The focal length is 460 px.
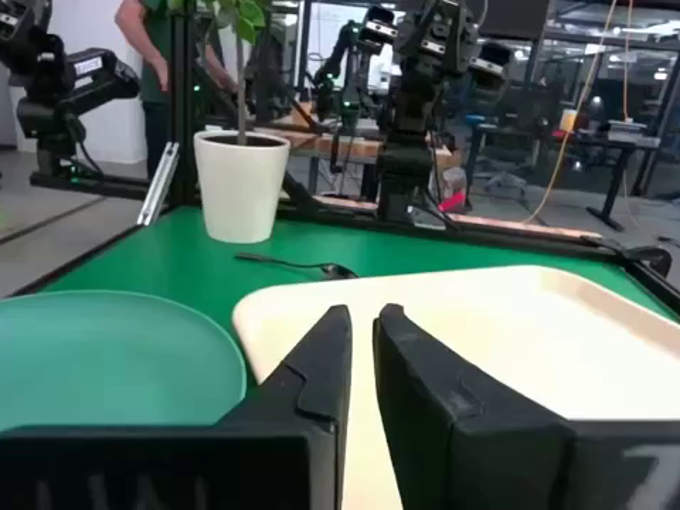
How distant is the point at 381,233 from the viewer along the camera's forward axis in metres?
0.745

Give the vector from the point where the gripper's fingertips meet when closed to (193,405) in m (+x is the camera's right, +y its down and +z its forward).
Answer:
(-0.109, 0.087, 0.209)

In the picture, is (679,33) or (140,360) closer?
(140,360)

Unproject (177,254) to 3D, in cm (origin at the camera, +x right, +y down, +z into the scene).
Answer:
(-20.4, -0.1, 57.7)

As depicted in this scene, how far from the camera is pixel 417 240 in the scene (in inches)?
28.55

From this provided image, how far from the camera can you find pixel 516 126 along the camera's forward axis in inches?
144.48

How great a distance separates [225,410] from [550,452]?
29.5cm

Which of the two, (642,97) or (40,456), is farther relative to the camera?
(642,97)

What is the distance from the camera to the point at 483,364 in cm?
41.7

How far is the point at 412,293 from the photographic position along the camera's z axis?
523 mm

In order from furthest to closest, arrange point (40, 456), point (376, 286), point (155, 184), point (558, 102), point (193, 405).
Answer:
point (558, 102) → point (155, 184) → point (376, 286) → point (193, 405) → point (40, 456)

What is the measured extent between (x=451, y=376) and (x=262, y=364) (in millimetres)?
311

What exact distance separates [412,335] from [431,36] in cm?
51.6

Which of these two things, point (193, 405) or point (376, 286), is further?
point (376, 286)

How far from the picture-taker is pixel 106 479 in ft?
0.116

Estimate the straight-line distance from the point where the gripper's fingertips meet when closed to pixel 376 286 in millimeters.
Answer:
403

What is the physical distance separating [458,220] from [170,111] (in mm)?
490

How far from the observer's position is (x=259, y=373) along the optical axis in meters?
0.351

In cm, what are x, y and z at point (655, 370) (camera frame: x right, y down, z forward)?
(29.8, 10.9, 44.5)

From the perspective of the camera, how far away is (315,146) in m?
1.503

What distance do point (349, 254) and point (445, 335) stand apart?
0.218 m

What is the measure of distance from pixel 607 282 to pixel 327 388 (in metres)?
0.690

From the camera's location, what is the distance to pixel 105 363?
1.135 feet

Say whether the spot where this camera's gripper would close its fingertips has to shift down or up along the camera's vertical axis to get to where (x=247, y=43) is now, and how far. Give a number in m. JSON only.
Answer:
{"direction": "up", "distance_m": 0.263}

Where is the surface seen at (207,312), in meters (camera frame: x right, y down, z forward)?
(-0.130, 0.056, 0.450)

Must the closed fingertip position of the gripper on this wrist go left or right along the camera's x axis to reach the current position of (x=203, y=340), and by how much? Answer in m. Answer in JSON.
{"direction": "left", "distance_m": 0.113}

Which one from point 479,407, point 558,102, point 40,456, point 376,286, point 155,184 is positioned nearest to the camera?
point 40,456
